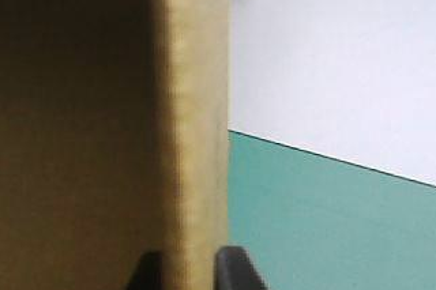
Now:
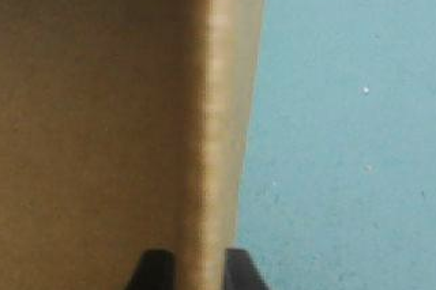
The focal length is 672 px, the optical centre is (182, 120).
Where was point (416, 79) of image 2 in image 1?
out of view
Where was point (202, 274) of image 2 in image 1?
moved
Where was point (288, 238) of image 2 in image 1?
out of view
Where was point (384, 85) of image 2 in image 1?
out of view
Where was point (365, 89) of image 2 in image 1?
out of view
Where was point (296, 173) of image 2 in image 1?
out of view
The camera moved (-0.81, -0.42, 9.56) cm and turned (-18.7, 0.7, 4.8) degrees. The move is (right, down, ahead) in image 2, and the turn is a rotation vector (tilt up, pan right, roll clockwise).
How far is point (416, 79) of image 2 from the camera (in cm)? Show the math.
In image 1: out of view, so can't triangulate
Depth by eye: about 42.9 cm
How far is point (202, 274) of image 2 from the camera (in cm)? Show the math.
In image 1: it moved, so can't triangulate
Depth by eye: about 8.8 cm
